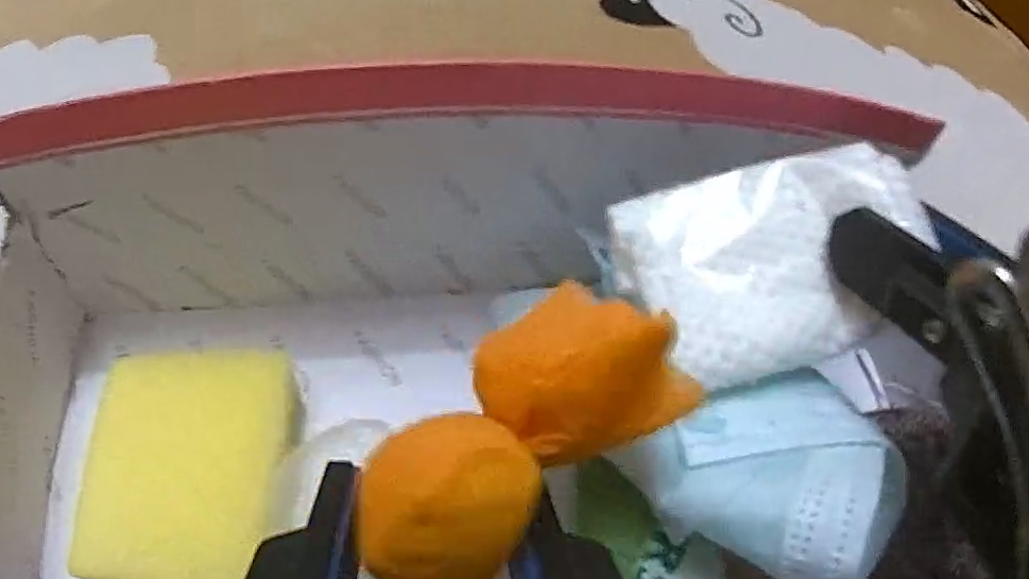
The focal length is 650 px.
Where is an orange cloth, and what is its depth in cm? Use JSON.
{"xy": [510, 443], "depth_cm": 9.9}
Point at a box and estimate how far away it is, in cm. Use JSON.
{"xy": [446, 103], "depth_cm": 14.7}
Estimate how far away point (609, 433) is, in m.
0.103
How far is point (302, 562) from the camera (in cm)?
8.8
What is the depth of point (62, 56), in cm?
30.9
